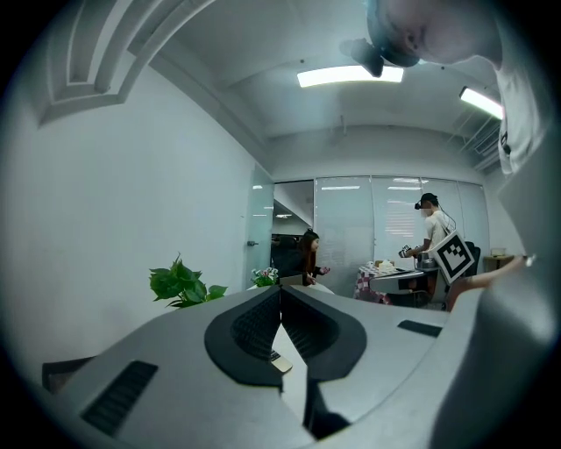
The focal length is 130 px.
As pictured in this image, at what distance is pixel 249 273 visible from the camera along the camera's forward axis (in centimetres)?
206.3

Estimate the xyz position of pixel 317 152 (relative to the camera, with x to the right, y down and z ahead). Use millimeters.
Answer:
(804, -1482, 2551)

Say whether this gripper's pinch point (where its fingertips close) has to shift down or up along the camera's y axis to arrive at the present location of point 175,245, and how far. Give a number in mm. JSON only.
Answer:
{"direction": "down", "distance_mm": 161}

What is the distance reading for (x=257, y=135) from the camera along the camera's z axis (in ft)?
7.98

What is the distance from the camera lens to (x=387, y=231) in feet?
6.52

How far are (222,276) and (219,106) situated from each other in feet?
7.92

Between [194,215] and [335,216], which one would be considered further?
[335,216]

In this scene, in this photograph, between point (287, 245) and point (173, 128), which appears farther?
point (287, 245)

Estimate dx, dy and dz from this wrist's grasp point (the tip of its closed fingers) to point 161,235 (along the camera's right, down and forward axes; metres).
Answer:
(-0.995, 0.057, 0.786)

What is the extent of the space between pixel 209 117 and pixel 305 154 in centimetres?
198.2

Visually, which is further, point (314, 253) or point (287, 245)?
point (287, 245)

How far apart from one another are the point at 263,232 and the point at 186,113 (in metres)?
2.11

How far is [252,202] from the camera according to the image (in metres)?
2.15

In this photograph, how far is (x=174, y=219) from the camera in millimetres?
1013

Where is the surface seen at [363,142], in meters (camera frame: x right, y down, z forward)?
(1.727, -1.652, 2.231)

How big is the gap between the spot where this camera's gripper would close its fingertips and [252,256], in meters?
2.17

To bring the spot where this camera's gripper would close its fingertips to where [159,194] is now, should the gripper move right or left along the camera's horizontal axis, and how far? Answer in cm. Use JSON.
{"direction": "left", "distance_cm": 100.4}

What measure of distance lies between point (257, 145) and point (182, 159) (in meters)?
1.88

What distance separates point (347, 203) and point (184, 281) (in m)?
2.55

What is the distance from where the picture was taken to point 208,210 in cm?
136.6

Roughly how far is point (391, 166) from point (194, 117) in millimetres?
3241

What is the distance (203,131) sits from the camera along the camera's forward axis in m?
1.20

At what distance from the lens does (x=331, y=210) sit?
2.38 meters

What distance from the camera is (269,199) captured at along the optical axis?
2.67m

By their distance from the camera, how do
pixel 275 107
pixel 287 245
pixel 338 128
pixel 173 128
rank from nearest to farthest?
pixel 173 128
pixel 287 245
pixel 275 107
pixel 338 128

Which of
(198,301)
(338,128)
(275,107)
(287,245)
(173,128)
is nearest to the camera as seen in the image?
(198,301)

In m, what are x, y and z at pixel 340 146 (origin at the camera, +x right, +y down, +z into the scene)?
(1.263, -1.587, 2.392)
